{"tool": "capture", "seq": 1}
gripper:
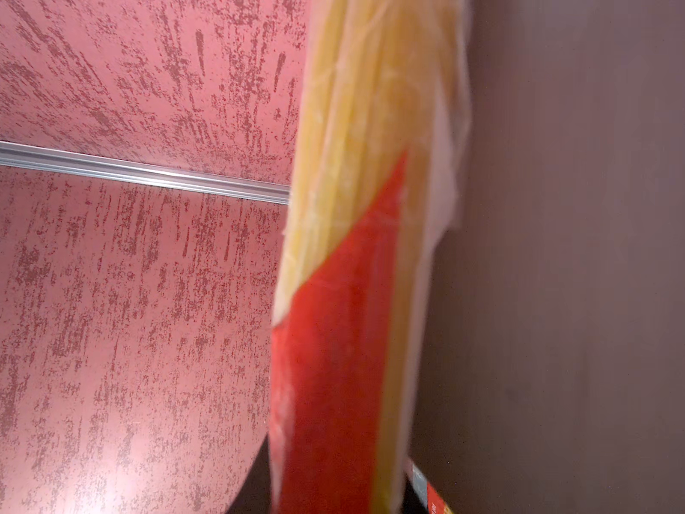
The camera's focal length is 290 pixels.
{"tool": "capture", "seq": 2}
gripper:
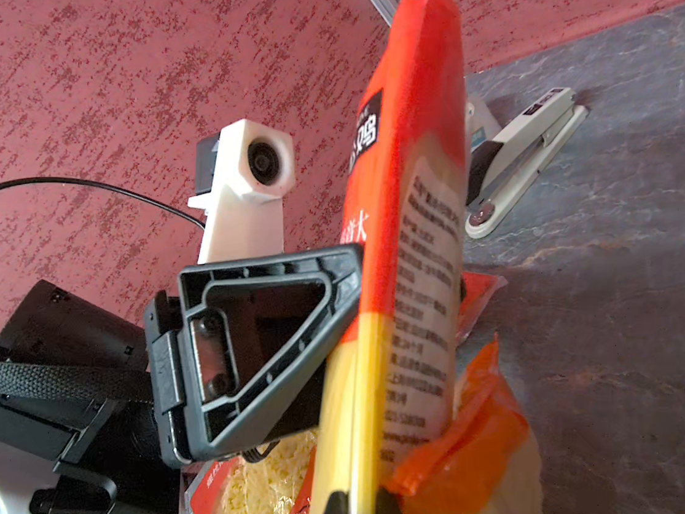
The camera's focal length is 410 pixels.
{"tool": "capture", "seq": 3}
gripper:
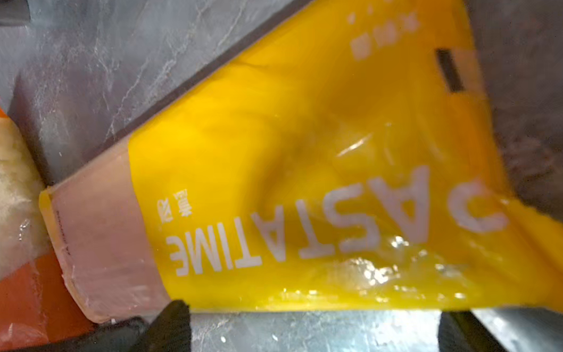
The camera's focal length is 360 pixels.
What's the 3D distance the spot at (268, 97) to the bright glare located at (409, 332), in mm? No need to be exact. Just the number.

84

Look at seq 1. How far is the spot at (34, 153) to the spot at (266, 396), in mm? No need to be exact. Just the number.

656

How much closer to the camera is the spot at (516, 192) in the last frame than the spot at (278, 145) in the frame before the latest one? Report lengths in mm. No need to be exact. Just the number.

128

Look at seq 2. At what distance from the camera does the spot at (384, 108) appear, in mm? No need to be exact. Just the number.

108

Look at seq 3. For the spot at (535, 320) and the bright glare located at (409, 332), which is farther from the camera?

bright glare located at (409, 332)

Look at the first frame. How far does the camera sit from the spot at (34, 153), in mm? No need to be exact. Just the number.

516

